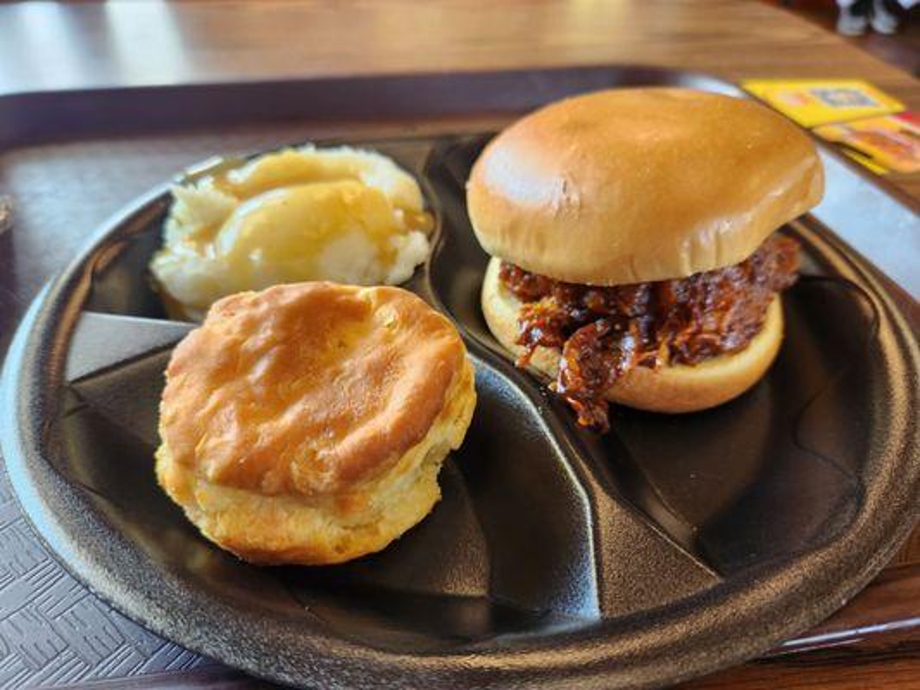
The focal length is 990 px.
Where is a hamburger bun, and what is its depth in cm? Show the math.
Location: (641, 185)
Endpoints: (468, 202), (820, 164)
Apparent size = √((820 - 468)² + (202 - 164)²) = 354 px
True size ≈ 9.9 cm
Distance = focal length · true size / apparent size = 990 · 9.9 / 354 = 27.7 cm
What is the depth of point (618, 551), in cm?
24.3
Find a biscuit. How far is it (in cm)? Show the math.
Location: (311, 421)
Endpoints: (163, 487), (463, 352)
Apparent size = √((463 - 163)² + (487 - 352)²) = 329 px
True size ≈ 8.1 cm
Distance = focal length · true size / apparent size = 990 · 8.1 / 329 = 24.4 cm
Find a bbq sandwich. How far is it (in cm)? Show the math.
Location: (641, 244)
Endpoints: (499, 340), (806, 137)
Apparent size = √((806 - 499)² + (340 - 137)²) = 368 px
True size ≈ 10.7 cm
Distance = focal length · true size / apparent size = 990 · 10.7 / 368 = 28.8 cm
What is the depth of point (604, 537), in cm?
24.5
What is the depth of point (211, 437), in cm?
23.8
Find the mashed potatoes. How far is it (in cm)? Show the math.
Location: (292, 228)
Endpoints: (154, 256), (420, 204)
Apparent size = √((420 - 154)² + (256 - 204)²) = 271 px
True size ≈ 8.9 cm
Distance = focal length · true size / apparent size = 990 · 8.9 / 271 = 32.5 cm
